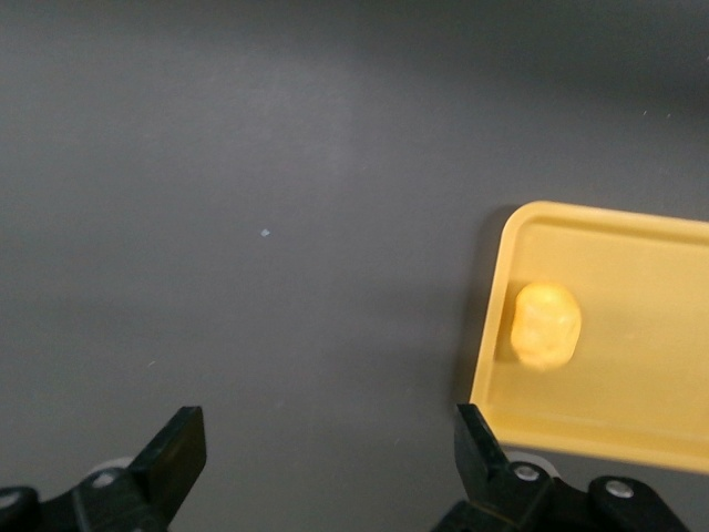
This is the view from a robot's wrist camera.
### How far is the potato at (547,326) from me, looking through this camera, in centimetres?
about 42.0 centimetres

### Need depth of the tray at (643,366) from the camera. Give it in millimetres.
about 475 millimetres

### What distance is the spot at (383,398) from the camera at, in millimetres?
about 506 millimetres

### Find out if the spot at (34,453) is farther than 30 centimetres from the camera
yes

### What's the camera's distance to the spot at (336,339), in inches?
about 19.5 inches

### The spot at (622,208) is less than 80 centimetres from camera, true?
yes

